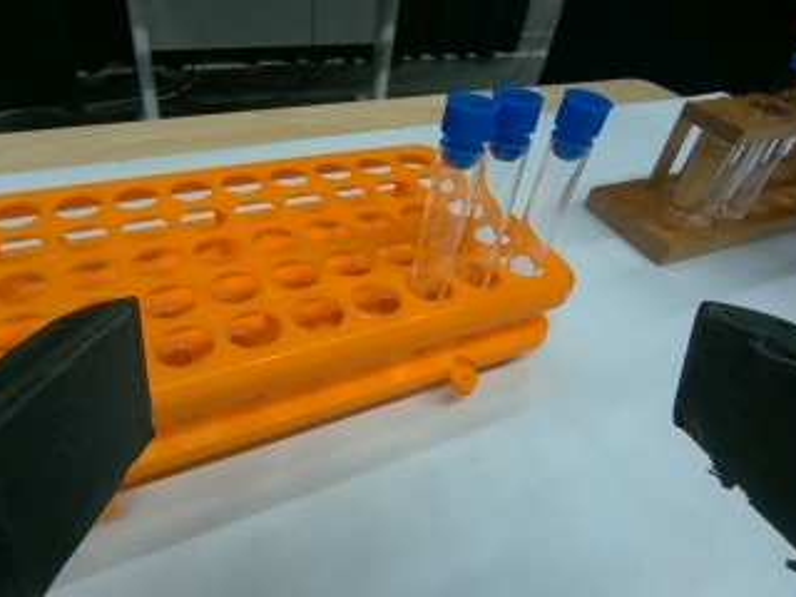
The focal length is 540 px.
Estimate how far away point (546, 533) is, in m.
0.186
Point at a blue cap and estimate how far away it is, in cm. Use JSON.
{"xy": [585, 105], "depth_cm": 17.3}
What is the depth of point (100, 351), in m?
0.074
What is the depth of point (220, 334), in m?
0.173
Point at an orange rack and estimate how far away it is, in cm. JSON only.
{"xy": [259, 252], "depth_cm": 20.6}
